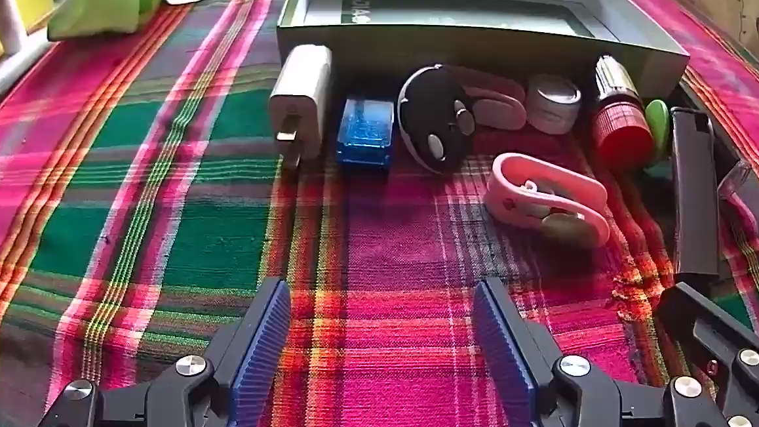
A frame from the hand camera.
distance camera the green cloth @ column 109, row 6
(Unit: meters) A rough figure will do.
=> It's about 0.25 m away.
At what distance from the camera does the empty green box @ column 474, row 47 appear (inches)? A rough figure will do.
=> 7 in, roughly.
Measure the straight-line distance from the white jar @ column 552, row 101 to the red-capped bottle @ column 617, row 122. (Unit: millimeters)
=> Somewhere around 33 mm.
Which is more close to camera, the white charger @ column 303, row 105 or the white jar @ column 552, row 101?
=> Should be the white charger.
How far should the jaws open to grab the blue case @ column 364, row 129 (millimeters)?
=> The blue case @ column 364, row 129: about 22 mm.
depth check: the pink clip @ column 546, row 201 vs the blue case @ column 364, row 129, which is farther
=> Farther: the blue case
